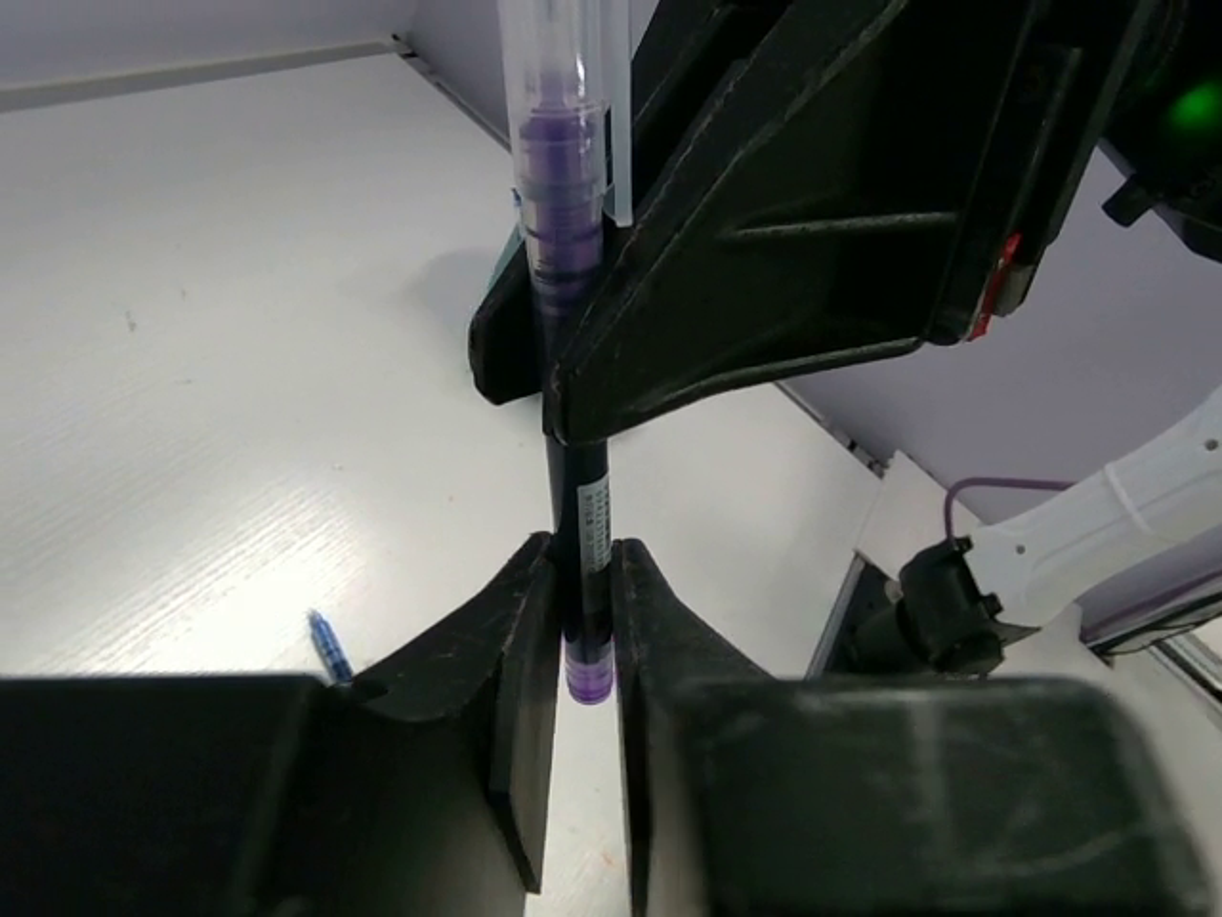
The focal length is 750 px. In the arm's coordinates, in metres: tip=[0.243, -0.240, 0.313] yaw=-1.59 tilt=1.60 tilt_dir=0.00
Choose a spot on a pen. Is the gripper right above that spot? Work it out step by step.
Pen: pixel (554, 39)
Spot straight below the gripper: (318, 876)
Error right in the image ≈ -0.042 m, after correcting for the viewing angle (in raw pixels, the point is right of the landing spot)
Error up in the image ≈ 0.006 m
Image right, in the arm's axes = (cos(yaw), sin(yaw)) = (cos(-1.59), sin(-1.59)) = (-0.019, -1.000)
Image up, in the arm's axes = (-sin(yaw), cos(yaw)) = (1.000, -0.019)
Move = error right × image right + error up × image up = -0.042 × (-0.019, -1.000) + 0.006 × (1.000, -0.019) = (0.007, 0.042) m
Target = tip + move = (0.243, -0.240) + (0.007, 0.042) = (0.250, -0.198) m
Length of the move = √(0.007² + 0.042²) = 0.043 m
Lined up (within 0.02 m)? 0.043 ≥ 0.02, so no
